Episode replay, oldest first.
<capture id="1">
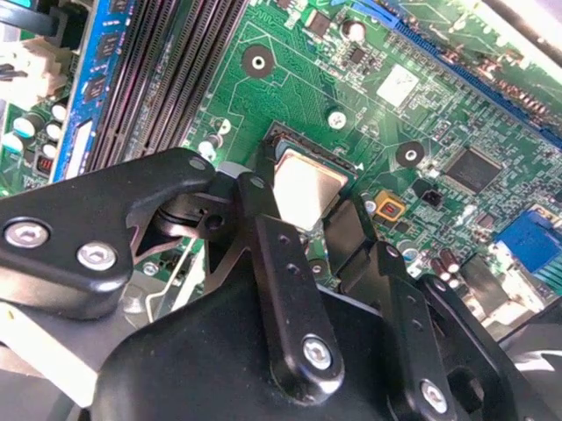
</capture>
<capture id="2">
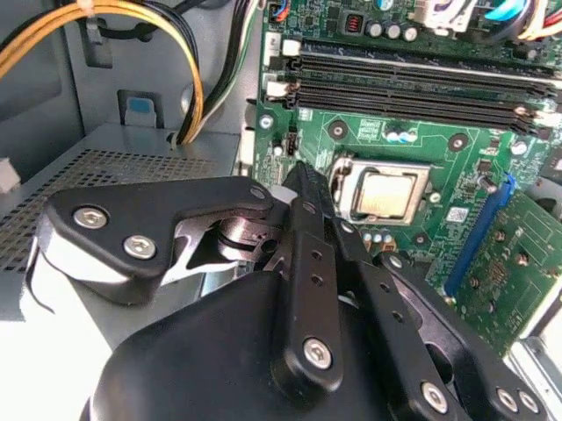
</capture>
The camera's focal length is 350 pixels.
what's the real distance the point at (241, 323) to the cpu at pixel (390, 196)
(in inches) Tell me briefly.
Roughly 6.9 inches.

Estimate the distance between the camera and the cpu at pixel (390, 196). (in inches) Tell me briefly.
8.9 inches or so.

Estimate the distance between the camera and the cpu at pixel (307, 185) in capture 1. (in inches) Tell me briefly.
Close to 5.9 inches.

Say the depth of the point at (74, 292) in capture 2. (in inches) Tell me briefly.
Roughly 2.7 inches.

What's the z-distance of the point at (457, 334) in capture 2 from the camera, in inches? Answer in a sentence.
It's roughly 3.9 inches from the lens.

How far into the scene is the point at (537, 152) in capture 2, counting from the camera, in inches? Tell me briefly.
Roughly 8.5 inches from the viewpoint.

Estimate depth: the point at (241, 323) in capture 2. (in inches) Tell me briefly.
Depth: 2.9 inches.

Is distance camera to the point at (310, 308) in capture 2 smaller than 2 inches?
no

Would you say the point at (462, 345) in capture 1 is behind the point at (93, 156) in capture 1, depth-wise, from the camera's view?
no

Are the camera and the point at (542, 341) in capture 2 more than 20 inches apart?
no

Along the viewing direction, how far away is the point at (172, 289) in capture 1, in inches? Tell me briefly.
Maybe 7.1 inches.

